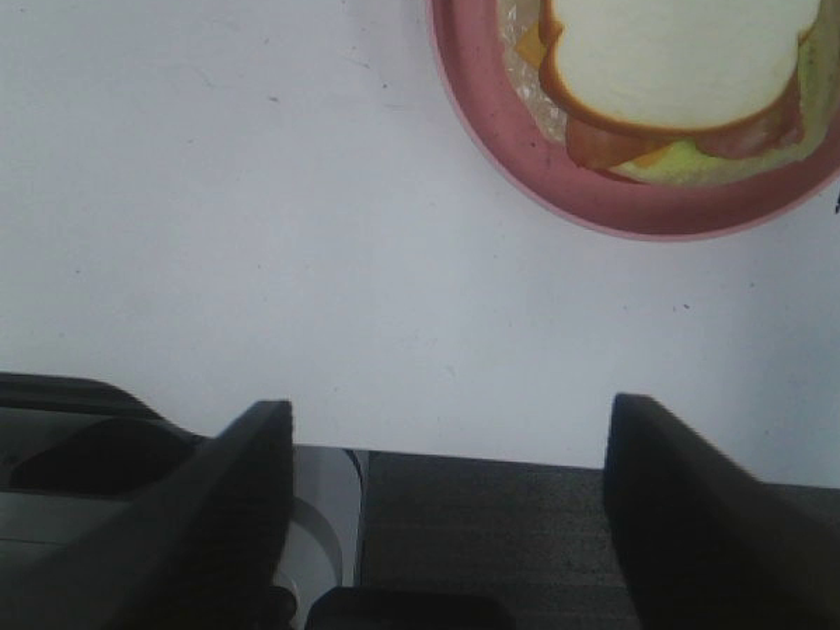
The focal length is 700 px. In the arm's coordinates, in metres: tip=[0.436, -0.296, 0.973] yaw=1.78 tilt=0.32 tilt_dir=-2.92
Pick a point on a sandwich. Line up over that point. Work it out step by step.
Sandwich: at (687, 55)
Spot straight below the gripper: (439, 315)
Error right in the picture ≈ 0.093 m
Error up in the picture ≈ 0.107 m
Picture right, in the arm's axes = (cos(yaw), sin(yaw)) = (cos(1.78), sin(1.78)) = (-0.208, 0.978)
Picture up, in the arm's axes = (-sin(yaw), cos(yaw)) = (-0.978, -0.208)
Move = error right * picture right + error up * picture up = 0.093 * (-0.208, 0.978) + 0.107 * (-0.978, -0.208) = (-0.124, 0.069) m
New position = tip + move = (0.436, -0.296) + (-0.124, 0.069) = (0.312, -0.227) m
Distance to move = sqrt((-0.124)^2 + 0.069^2) = 0.142 m
Lined up to begin with (within 0.02 m)? 0.142 >= 0.02, so no
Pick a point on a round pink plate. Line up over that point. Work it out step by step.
Round pink plate: at (484, 125)
Spot straight below the gripper: (439, 315)
Error right in the picture ≈ 0.018 m
Error up in the picture ≈ 0.087 m
Picture right, in the arm's axes = (cos(yaw), sin(yaw)) = (cos(1.78), sin(1.78)) = (-0.208, 0.978)
Picture up, in the arm's axes = (-sin(yaw), cos(yaw)) = (-0.978, -0.208)
Move = error right * picture right + error up * picture up = 0.018 * (-0.208, 0.978) + 0.087 * (-0.978, -0.208) = (-0.089, 0.000) m
New position = tip + move = (0.436, -0.296) + (-0.089, 0.000) = (0.347, -0.296) m
Distance to move = sqrt((-0.089)^2 + 0.000^2) = 0.089 m
Lined up to begin with (within 0.02 m)? 0.089 >= 0.02, so no
